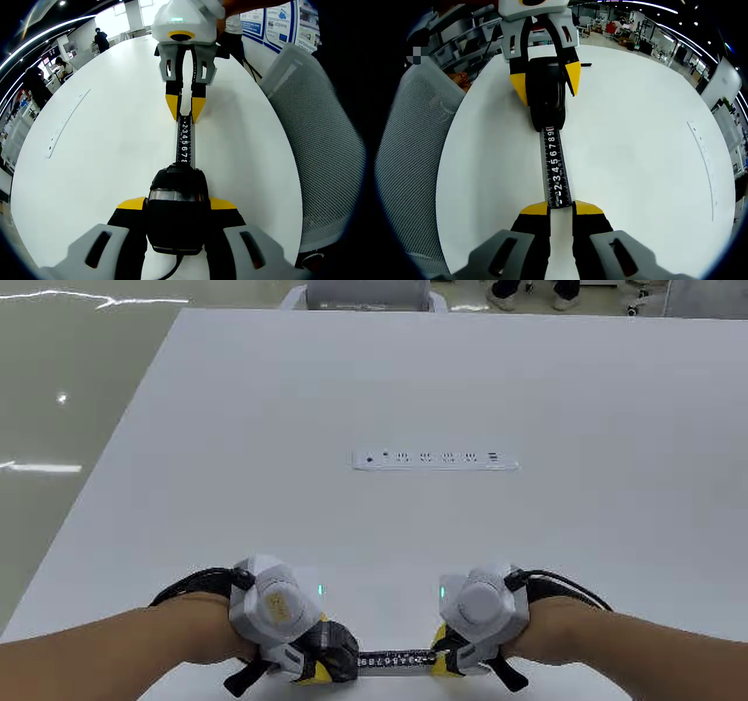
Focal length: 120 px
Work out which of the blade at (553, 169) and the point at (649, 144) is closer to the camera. The blade at (553, 169).
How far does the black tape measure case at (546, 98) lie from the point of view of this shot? 13.1 cm.
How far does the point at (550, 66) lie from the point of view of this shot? 11.7 cm.
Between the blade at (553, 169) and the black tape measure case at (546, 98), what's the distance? 7.9 cm.
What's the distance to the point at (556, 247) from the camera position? 9.9 cm.
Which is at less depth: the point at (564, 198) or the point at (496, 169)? The point at (564, 198).
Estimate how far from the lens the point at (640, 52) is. 283.2 cm.
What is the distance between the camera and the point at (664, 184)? 13.1 cm.
